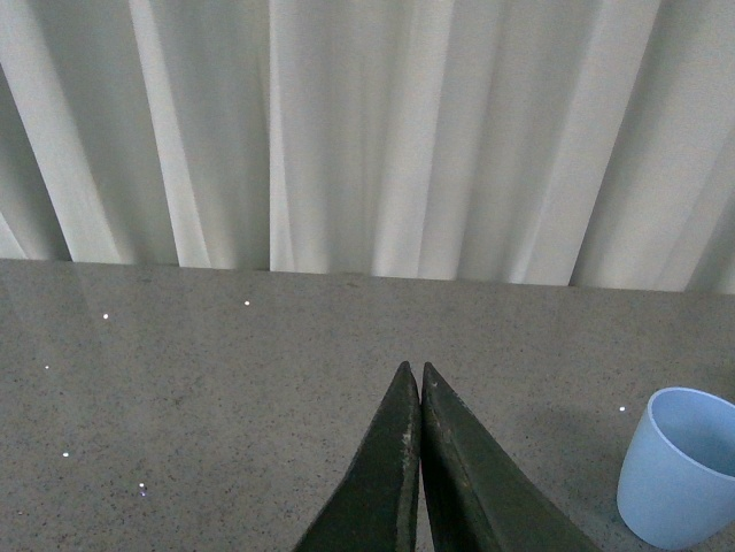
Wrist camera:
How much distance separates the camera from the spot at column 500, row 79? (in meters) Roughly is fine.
The camera is 0.52 m from the spot at column 500, row 79.

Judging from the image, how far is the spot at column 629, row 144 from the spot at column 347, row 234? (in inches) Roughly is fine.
Straight line: 15 in.

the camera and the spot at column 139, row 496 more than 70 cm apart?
no

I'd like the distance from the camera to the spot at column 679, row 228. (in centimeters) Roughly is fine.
Maybe 60 cm.

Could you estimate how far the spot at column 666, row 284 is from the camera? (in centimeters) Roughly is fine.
I'd estimate 66 cm.

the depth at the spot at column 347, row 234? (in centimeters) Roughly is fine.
Roughly 67 cm from the viewpoint.

